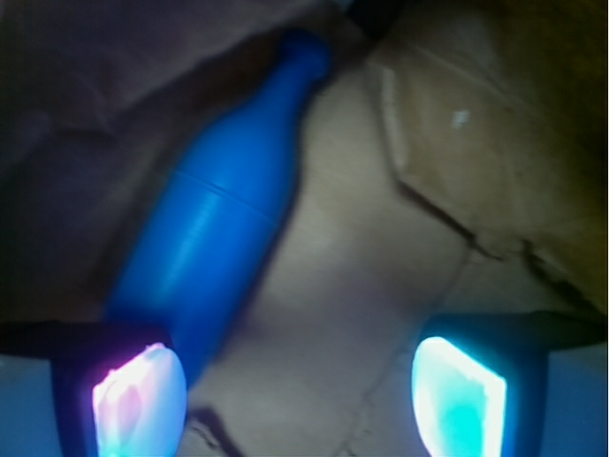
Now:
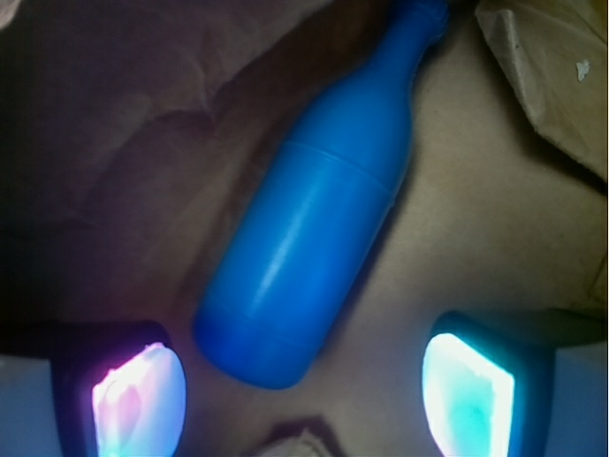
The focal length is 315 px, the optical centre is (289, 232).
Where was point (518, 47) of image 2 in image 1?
[392, 104]
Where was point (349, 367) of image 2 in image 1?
[237, 363]
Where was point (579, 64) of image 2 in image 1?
[457, 113]
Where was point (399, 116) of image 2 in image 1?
[289, 150]
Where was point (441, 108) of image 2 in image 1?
[335, 139]
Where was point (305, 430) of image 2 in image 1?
[195, 419]
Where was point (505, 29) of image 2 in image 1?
[385, 85]
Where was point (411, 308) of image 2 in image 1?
[293, 314]
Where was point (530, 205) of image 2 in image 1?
[396, 232]
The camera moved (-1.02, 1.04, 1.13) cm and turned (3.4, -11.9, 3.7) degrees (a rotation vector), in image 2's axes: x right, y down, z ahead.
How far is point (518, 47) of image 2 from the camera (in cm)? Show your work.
In image 1: (392, 104)
Lens distortion: too large to triangulate
Depth ~ 6.5 cm
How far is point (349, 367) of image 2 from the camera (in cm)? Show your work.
In image 1: (237, 363)
Lens distortion: small
Without the rotation = (237, 363) rotated by (-3.4, 11.9, -3.7) degrees = (312, 385)
Disparity in x = 312 - 349 = -37 px
Pixels from centre = 312 - 289 = 23 px
Depth = (focal length * move right - pixels from centre * move ahead) / disparity = (315 * (-1.02) - 23 * 1.13) / (-37) = (-321.3 - 25.99) / (-37) = -347.29 / (-37) = 9.4 cm
